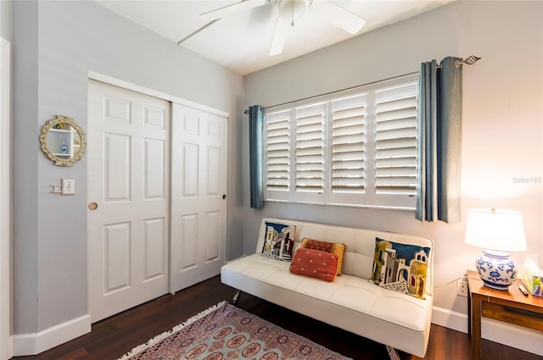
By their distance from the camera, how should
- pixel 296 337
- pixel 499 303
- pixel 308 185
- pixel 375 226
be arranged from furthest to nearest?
pixel 308 185 > pixel 375 226 > pixel 296 337 > pixel 499 303

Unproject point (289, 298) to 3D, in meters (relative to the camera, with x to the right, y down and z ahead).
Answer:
(0.14, 0.94, 1.92)

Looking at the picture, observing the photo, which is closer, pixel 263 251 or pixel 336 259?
pixel 336 259

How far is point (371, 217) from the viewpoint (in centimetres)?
237

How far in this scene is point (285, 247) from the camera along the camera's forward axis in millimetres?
2537

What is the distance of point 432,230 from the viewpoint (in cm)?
208

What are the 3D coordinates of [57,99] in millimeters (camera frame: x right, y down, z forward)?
(-1597, -601, 1810)

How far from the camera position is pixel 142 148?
2.36m

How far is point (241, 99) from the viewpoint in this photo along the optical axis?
338 cm

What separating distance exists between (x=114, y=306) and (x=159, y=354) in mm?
788

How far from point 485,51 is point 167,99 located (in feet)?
9.27

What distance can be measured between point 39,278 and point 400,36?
3.51 meters

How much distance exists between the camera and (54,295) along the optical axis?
1.80 metres

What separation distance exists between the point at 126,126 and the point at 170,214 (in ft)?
3.19

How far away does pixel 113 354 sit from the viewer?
67.2 inches

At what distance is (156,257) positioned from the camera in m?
2.50

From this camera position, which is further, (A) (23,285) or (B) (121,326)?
(B) (121,326)

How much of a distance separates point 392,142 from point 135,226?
2.54 metres

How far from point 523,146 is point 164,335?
3044mm

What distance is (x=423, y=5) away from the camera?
201 cm

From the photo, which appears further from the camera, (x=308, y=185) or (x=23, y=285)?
(x=308, y=185)

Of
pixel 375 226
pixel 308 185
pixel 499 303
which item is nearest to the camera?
pixel 499 303

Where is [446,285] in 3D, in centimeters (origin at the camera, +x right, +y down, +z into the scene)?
(146, 89, 203)
